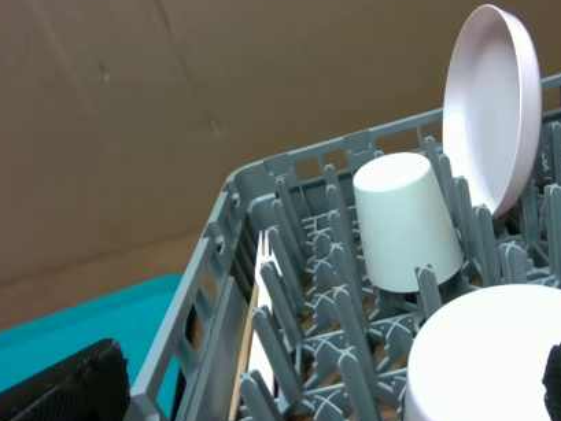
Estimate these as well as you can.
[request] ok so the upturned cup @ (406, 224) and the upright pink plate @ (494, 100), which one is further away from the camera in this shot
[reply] upright pink plate
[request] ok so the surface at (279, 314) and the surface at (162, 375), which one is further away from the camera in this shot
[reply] surface at (279, 314)
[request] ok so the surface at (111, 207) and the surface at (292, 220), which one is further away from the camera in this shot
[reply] surface at (111, 207)
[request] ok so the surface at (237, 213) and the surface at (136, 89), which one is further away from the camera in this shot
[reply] surface at (136, 89)
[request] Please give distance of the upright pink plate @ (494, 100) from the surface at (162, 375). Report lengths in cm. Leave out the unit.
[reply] 33.3
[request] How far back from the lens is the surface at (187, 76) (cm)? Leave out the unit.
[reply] 57.7
